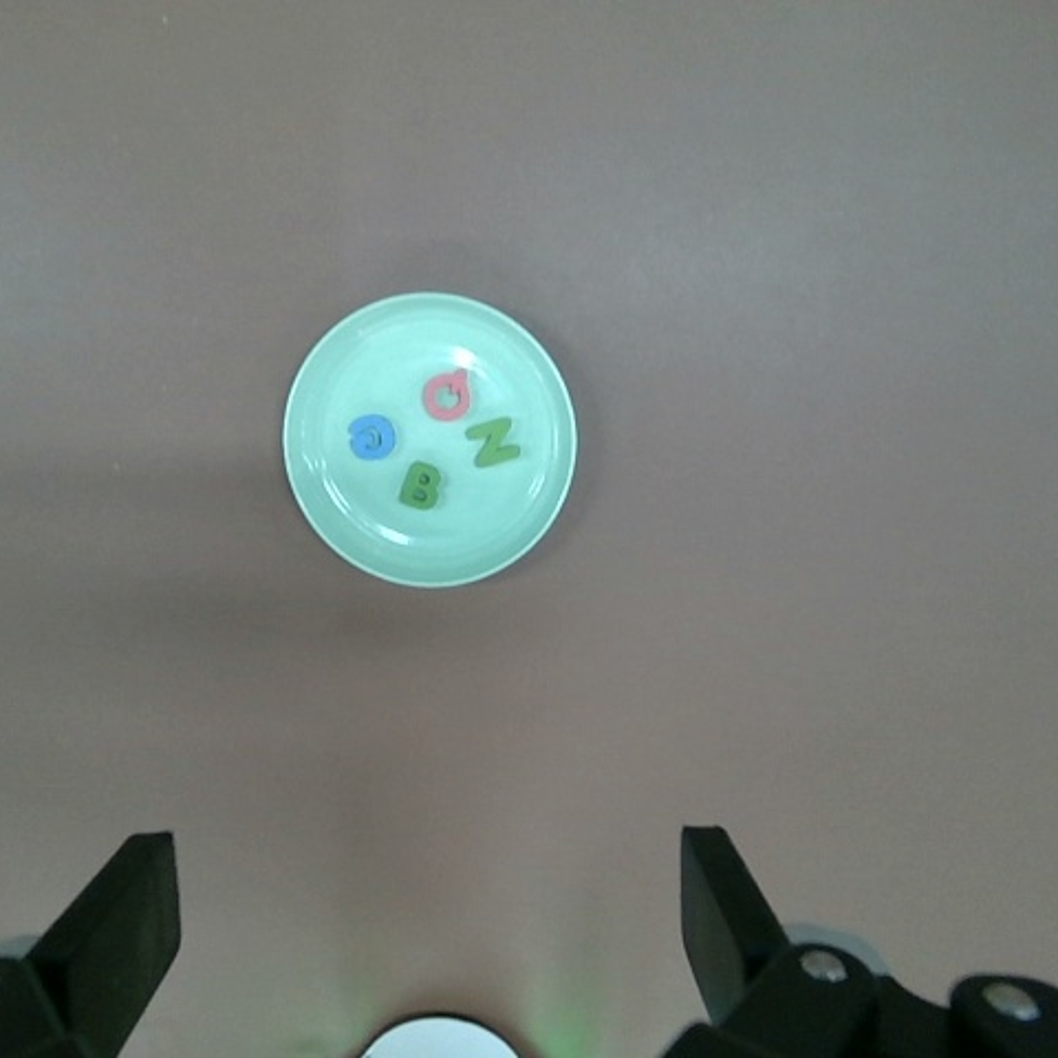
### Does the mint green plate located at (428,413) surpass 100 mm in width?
Yep

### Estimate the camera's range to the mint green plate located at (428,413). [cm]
59.4

